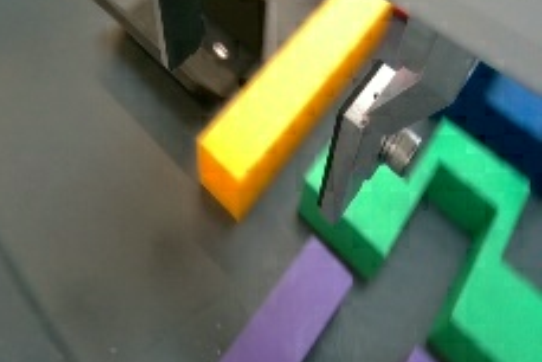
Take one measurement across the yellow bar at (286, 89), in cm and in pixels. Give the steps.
True size ~ 5.7 cm
Endpoints: (261, 69), (321, 117)
Size in pixels = sqrt((321 - 261)**2 + (117 - 69)**2) = 77 px
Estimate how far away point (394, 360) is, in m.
0.22
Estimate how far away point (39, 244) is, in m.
0.25
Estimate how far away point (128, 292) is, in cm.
23.6
